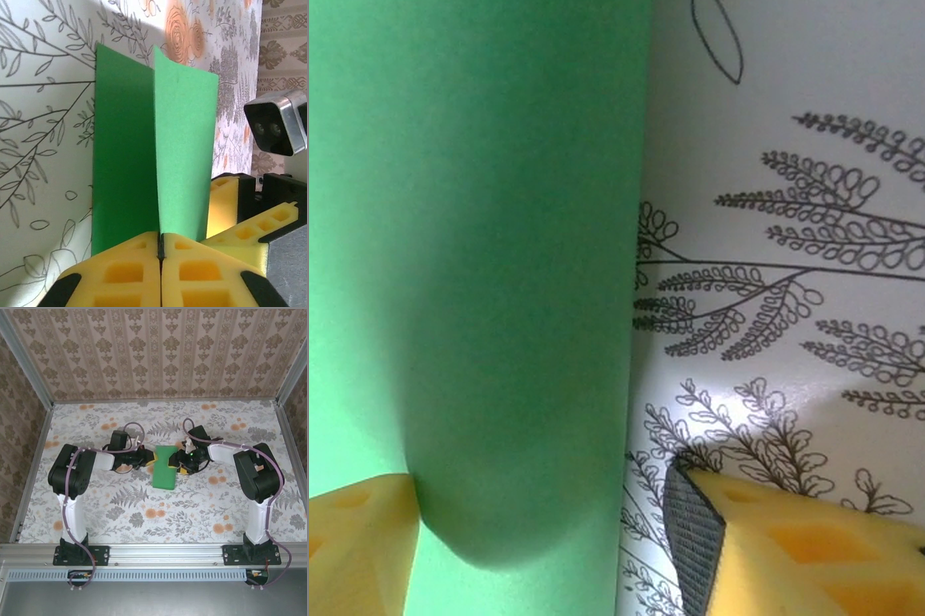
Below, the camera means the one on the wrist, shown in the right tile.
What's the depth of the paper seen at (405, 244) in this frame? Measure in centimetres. roughly 8 centimetres
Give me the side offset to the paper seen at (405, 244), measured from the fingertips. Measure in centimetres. left 2 centimetres
